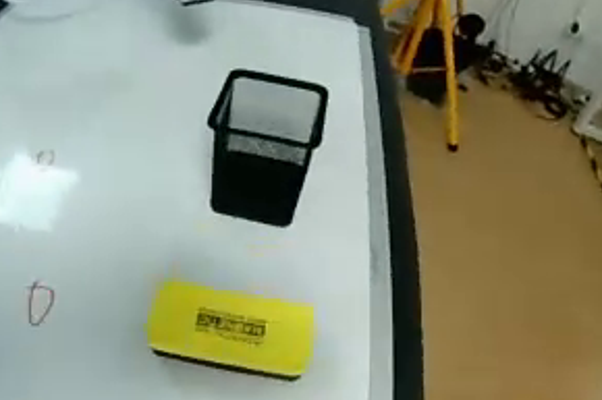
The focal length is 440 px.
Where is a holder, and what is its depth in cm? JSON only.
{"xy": [266, 146], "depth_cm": 29.6}
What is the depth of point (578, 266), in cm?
147.9
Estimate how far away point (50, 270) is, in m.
0.307
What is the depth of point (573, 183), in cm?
178.4
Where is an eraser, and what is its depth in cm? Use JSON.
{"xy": [225, 330], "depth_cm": 27.9}
